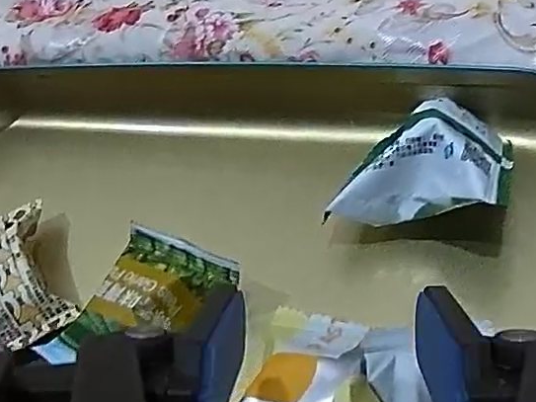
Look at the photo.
Is the small white packet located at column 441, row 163 narrow enough to fit between gripper fingers that open to 20 millimeters? Return a boolean.

False

Please say which way the small white packet must be moved horizontally for it to be centred in this photo.

Left.

